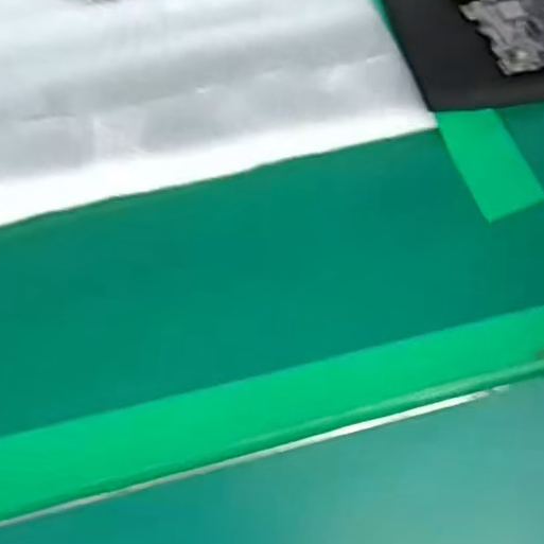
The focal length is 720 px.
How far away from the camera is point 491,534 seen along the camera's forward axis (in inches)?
17.97

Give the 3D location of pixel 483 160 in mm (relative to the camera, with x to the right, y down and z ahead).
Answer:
(141, -74, 476)

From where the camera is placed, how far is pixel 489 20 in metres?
0.518

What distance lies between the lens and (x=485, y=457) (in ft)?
1.527

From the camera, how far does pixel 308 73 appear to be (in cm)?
50.4

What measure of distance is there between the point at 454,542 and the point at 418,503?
3.4cm

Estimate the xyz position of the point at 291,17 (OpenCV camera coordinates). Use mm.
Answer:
(14, -184, 526)

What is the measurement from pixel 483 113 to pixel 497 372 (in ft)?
0.608

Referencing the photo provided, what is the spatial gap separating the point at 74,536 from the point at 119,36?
338 millimetres

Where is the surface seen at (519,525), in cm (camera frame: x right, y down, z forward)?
(15.9, 16.3, 44.8)

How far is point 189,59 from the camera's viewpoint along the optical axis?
1.651 ft

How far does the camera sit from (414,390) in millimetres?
424

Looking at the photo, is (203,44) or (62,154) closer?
(62,154)

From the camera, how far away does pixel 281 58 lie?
50.8cm

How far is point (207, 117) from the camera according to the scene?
483mm

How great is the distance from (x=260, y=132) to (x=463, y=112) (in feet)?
0.459

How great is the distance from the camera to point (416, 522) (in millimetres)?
478

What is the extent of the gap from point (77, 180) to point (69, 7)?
148mm

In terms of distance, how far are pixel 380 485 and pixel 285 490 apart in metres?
0.065
